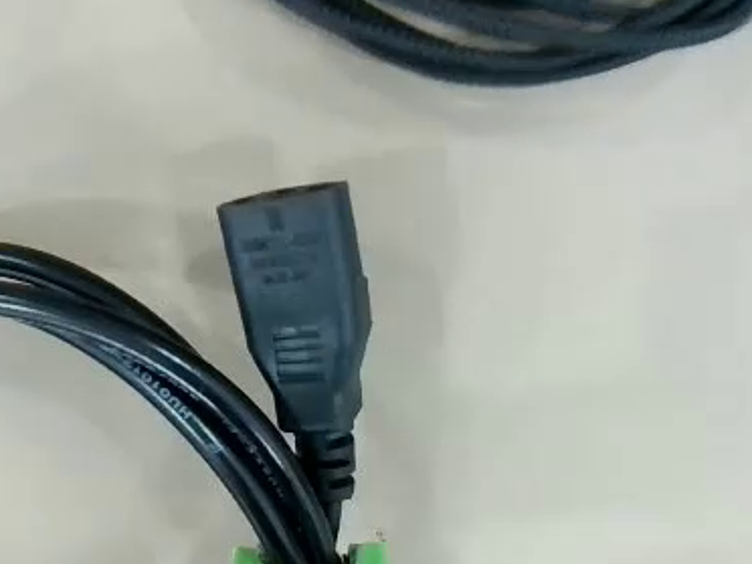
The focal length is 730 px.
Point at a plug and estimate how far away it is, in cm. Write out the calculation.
Pixel: (298, 300)
Opposite edges: (259, 370), (364, 349)
Apparent span = √((364 - 259)² + (370 - 349)²) = 107 px
Physical span ≈ 1.8 cm
Distance = focal length × physical span / apparent span = 730 × 1.8 / 107 = 12.3 cm
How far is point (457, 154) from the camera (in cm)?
14.5
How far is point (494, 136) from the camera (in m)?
0.144
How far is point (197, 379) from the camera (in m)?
0.126
